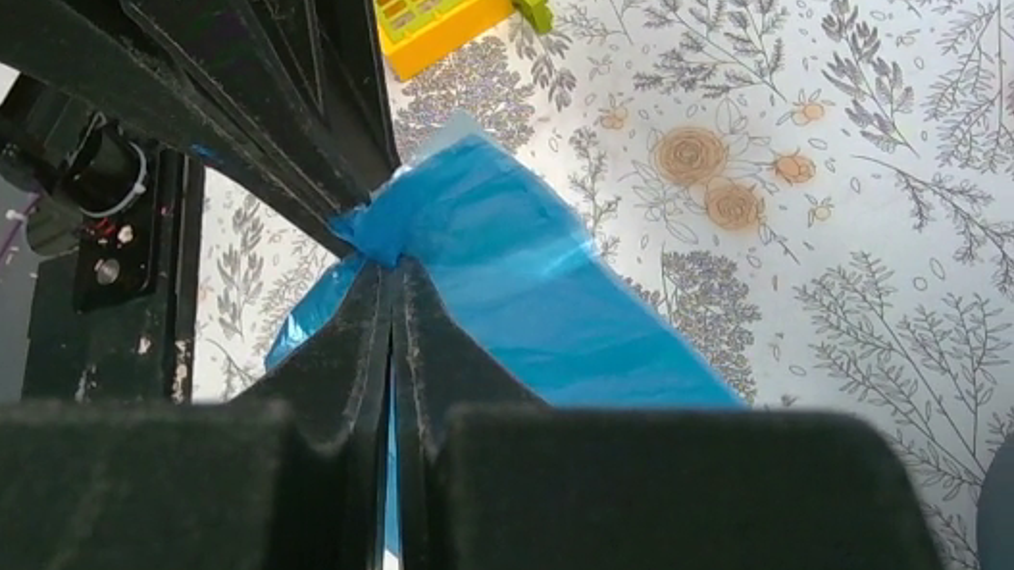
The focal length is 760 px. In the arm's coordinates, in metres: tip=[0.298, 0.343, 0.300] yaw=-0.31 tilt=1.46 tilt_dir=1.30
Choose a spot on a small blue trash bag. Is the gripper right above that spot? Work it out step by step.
Small blue trash bag: pixel (505, 253)
Going straight down, the gripper lands at: (596, 511)
Error right in the picture: about 0.020 m (as if seen from straight overhead; perspective puts the point's pixel left of the landing spot)
Error up in the picture: about 0.005 m
Picture right, in the arm's axes = (cos(yaw), sin(yaw)) = (cos(-0.31), sin(-0.31)) = (0.952, -0.305)
Picture up, in the arm's axes = (-sin(yaw), cos(yaw)) = (0.305, 0.952)
Move = error right * picture right + error up * picture up = 0.020 * (0.952, -0.305) + 0.005 * (0.305, 0.952) = (0.021, -0.001) m
New position = tip + move = (0.298, 0.343) + (0.021, -0.001) = (0.319, 0.342) m
Length of the move = sqrt(0.021^2 + (-0.001)^2) = 0.021 m
Lined up (within 0.02 m)? 0.021 >= 0.02, so no
